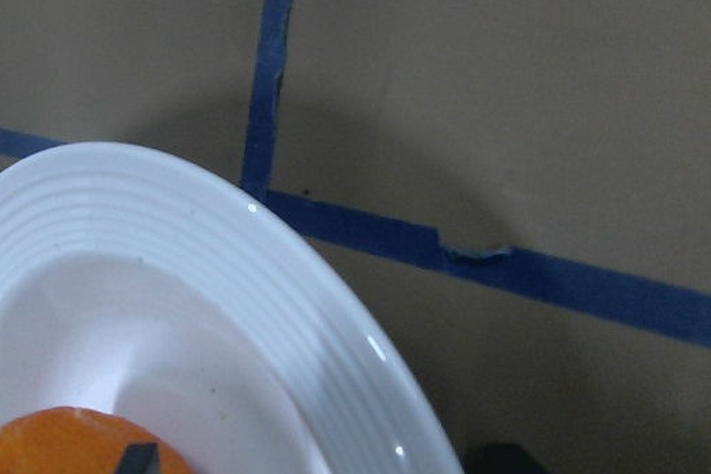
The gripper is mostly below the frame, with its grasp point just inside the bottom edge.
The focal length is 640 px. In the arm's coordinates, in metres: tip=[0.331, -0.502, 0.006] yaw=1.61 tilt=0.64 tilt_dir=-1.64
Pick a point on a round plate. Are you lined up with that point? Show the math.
Round plate: at (109, 280)
Where the gripper would land if lowered straight down: (321, 467)
Error right in the picture ≈ -0.058 m
Error up in the picture ≈ 0.046 m
Picture right, in the arm's axes = (cos(yaw), sin(yaw)) = (cos(1.61), sin(1.61)) = (-0.039, 0.999)
Picture up, in the arm's axes = (-sin(yaw), cos(yaw)) = (-0.999, -0.039)
Move = error right × picture right + error up × picture up = -0.058 × (-0.039, 0.999) + 0.046 × (-0.999, -0.039) = (-0.044, -0.060) m
Goal = tip + move = (0.331, -0.502) + (-0.044, -0.060) = (0.287, -0.562) m
Distance to move = √((-0.044)² + (-0.060)²) = 0.074 m
Lined up (within 0.02 m)? 0.074 ≥ 0.02, so no
